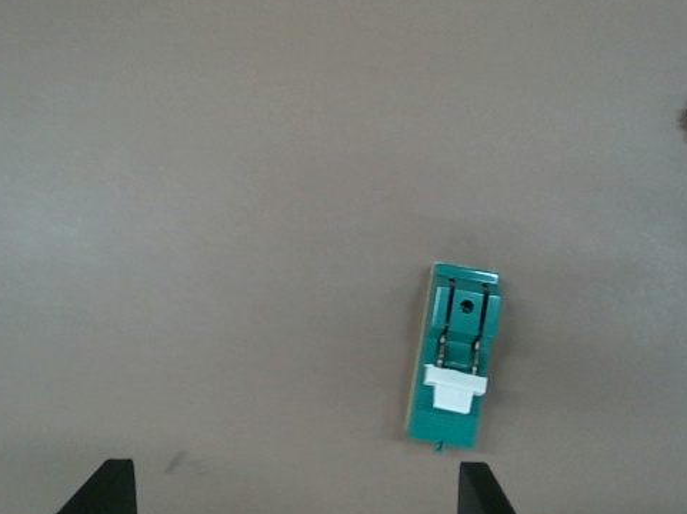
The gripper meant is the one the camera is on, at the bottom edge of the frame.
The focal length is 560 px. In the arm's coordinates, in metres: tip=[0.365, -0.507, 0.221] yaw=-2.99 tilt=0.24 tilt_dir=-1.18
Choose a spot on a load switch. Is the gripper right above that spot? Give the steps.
Load switch: pixel (454, 354)
Spot straight below the gripper: (337, 419)
Offset right in the image ≈ 0.078 m
Offset up in the image ≈ 0.043 m
Image right, in the arm's axes = (cos(yaw), sin(yaw)) = (cos(-2.99), sin(-2.99)) = (-0.989, -0.151)
Image up, in the arm's axes = (-sin(yaw), cos(yaw)) = (0.151, -0.989)
Move = offset right · image right + offset up · image up = 0.078 · (-0.989, -0.151) + 0.043 · (0.151, -0.989) = (-0.071, -0.054) m
Target = tip + move = (0.365, -0.507) + (-0.071, -0.054) = (0.294, -0.561) m
Length of the move = √((-0.071)² + (-0.054)²) = 0.089 m
Lined up (within 0.02 m)? 0.089 ≥ 0.02, so no
